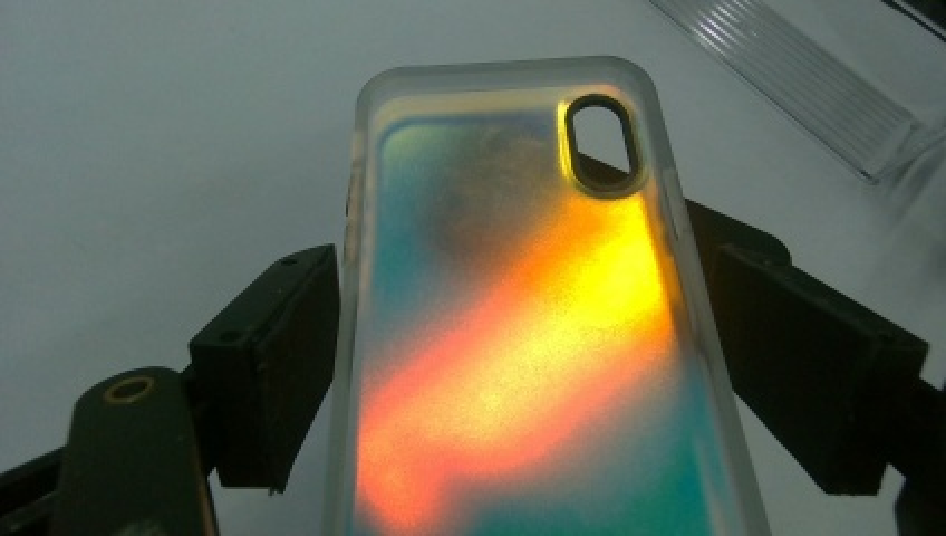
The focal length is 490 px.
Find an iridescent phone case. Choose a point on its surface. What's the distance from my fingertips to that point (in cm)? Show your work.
Where the fingertips would meet: at (516, 276), depth ≈ 11.2 cm
Iridescent phone case: at (534, 418), depth ≈ 7.8 cm
Forward = object depth - fingertip depth = 7.8 - 11.2 = -3.4 cm
Right of the fingertips ≈ 0.0 cm
Down from the fingertips ≈ 2.2 cm
Straight-line distance = √(forward² + right² + down²) = √((-3.4)² + 0.0² + 2.2²) = 4.0 cm
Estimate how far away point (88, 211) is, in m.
0.17
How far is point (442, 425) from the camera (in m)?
0.08
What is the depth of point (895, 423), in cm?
6.8
